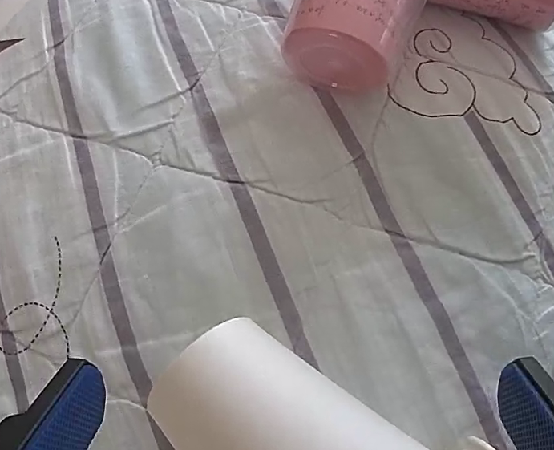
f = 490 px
how far away is the surface at (292, 411) from the camera in this shot
Report lengths in centimetres.
Approx. 14.2 cm
how far away is the surface at (545, 406) from the camera in this shot
Report lengths in centimetres.
Approx. 8.6 cm
how far away is the surface at (315, 170) from the camera in this shot
Report lengths in centimetres.
Approx. 23.3 cm
how far away is the surface at (132, 402) from the camera in this shot
Report lengths in centimetres.
Approx. 19.4 cm
